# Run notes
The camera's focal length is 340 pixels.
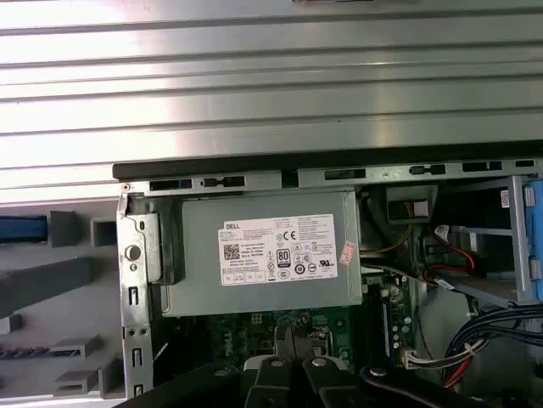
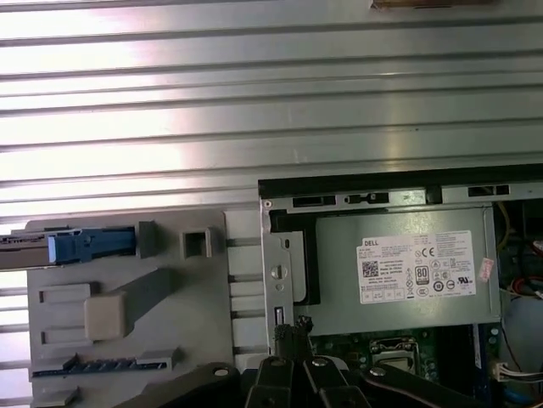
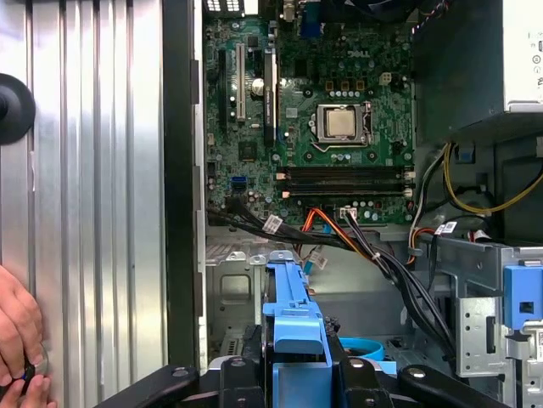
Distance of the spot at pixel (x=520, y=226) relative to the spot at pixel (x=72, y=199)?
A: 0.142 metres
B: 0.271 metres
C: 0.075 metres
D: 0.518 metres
D
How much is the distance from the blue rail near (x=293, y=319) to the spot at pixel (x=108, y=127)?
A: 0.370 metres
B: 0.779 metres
A
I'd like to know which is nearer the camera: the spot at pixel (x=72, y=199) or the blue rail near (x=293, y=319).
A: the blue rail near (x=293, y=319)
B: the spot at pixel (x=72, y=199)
A
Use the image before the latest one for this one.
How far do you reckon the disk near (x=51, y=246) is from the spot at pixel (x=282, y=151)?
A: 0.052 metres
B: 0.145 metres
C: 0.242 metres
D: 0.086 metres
C
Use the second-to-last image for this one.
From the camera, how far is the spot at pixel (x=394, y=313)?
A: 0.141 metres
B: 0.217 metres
B
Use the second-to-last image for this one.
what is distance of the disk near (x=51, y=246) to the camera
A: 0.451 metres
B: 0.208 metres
B
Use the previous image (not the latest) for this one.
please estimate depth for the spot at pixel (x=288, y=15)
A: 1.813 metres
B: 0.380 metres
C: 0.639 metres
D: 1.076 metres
B
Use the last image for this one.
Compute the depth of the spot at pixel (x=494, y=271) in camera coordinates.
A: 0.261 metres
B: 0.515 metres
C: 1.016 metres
A
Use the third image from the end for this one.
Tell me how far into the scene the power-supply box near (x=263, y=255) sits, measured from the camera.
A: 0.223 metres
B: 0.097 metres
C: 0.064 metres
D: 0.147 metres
A
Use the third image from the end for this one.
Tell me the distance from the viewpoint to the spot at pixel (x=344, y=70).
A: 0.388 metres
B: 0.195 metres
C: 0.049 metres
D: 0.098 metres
A
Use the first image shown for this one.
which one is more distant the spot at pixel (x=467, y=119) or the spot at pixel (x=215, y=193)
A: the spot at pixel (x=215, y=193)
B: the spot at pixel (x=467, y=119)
B
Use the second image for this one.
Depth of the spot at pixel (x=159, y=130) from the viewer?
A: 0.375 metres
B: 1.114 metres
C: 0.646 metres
A
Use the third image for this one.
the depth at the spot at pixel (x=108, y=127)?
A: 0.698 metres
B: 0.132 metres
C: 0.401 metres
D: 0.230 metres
C
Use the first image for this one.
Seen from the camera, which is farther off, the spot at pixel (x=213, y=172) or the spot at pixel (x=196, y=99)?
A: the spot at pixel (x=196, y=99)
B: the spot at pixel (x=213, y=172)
A
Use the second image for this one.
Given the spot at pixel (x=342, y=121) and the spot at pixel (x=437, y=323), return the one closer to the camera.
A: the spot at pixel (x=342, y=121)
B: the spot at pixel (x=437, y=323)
B
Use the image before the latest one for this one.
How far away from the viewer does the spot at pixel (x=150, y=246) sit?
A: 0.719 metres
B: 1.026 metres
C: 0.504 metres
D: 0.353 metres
D
